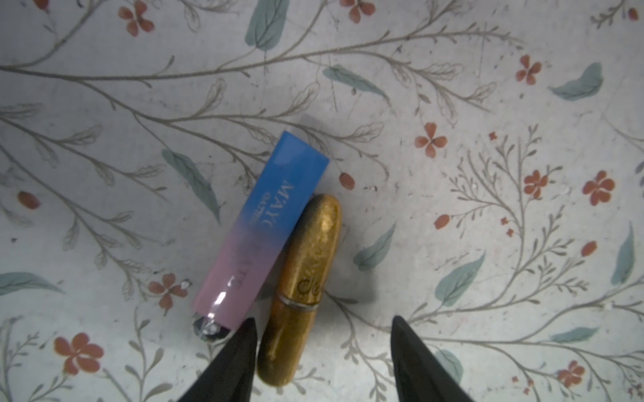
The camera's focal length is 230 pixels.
what's the forward distance to the blue-pink lipstick near x=265, y=223 from the fingertips along the gripper's pointing direction
[cm]
0.7 centimetres
Tell me the distance from the viewpoint to the gold lipstick near x=301, y=292. [cm]
8.6 centimetres
What up/down adjustment of the end effector, in its own frame, centers it on the gold lipstick near x=301, y=292 (cm)?
Up: 2.0 centimetres
What lateral offset do the fingertips have to make up to be aligned with the blue-pink lipstick near x=265, y=223 (cm)?
Left: 2.0 centimetres
Please report the left/right offset of the gold lipstick near x=301, y=292 from the gripper. [cm]
Left: 0.8 centimetres
